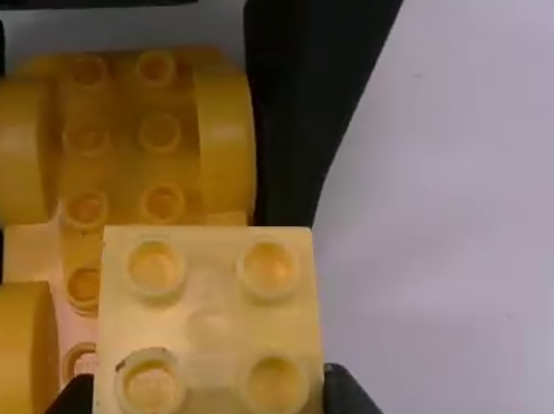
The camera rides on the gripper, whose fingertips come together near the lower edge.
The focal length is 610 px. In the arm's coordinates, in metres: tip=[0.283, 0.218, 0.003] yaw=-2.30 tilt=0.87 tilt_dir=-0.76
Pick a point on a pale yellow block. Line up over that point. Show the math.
Pale yellow block: at (208, 318)
Going straight down, the gripper lands at: (206, 406)
Gap right in the picture ≈ 0.001 m
Gap up in the picture ≈ 0.011 m
Picture right, in the arm's axes = (cos(yaw), sin(yaw)) = (cos(-2.30), sin(-2.30)) = (-0.666, -0.746)
Picture up, in the arm's axes = (-sin(yaw), cos(yaw)) = (0.746, -0.666)
Move = gap right × picture right + gap up × picture up = 0.001 × (-0.666, -0.746) + 0.011 × (0.746, -0.666) = (0.008, -0.008) m
Target = tip + move = (0.283, 0.218) + (0.008, -0.008) = (0.291, 0.210) m
Length of the move = √(0.008² + (-0.008)²) = 0.011 m
Lined up to begin with (within 0.02 m)? 0.011 < 0.02, so yes
